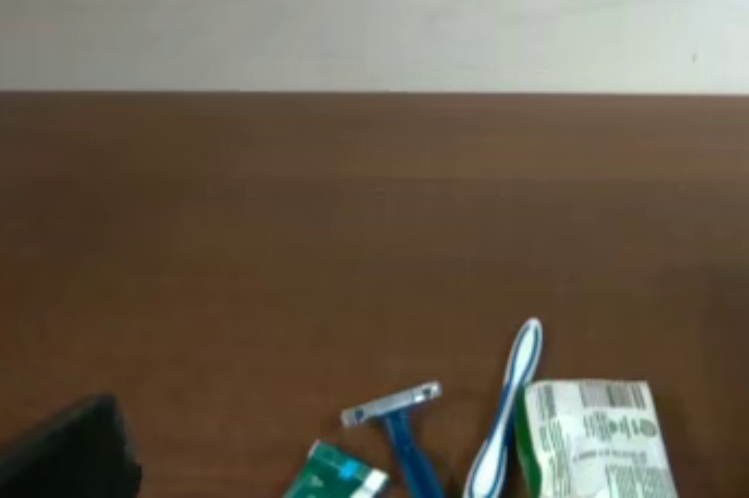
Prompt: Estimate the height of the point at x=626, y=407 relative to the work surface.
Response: 3.2 centimeters

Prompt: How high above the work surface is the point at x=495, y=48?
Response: 4.1 centimeters

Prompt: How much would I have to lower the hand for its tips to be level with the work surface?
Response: 17.3 centimeters

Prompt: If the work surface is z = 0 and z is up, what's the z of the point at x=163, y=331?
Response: 0.0 centimeters

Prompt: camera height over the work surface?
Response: 25.0 centimeters

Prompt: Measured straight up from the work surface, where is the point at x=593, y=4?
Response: 8.0 centimeters

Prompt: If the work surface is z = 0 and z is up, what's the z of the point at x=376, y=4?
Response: 7.9 centimeters

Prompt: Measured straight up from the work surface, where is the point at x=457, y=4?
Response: 7.9 centimeters

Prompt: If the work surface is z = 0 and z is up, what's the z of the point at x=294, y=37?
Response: 5.0 centimeters

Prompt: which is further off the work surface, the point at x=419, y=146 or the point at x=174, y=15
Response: The point at x=174, y=15

